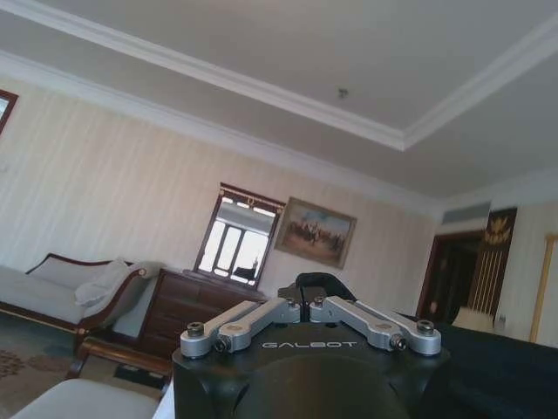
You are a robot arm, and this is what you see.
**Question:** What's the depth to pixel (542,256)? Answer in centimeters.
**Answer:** The camera is 241.9 centimeters from pixel (542,256).

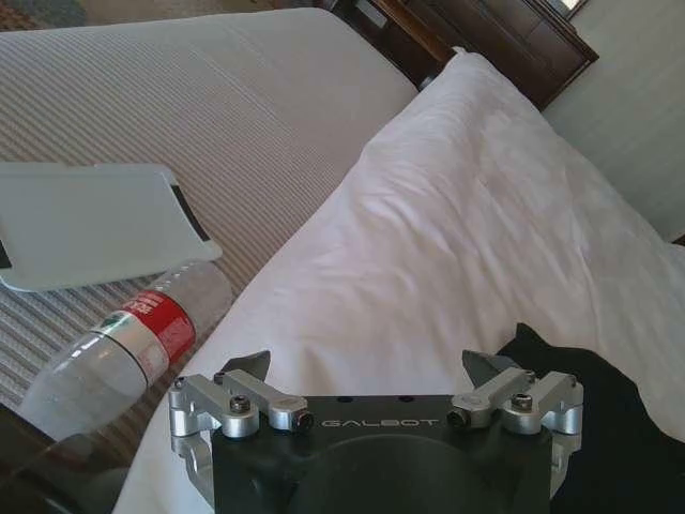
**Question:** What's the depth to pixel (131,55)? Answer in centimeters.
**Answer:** The camera is 61.9 centimeters from pixel (131,55).

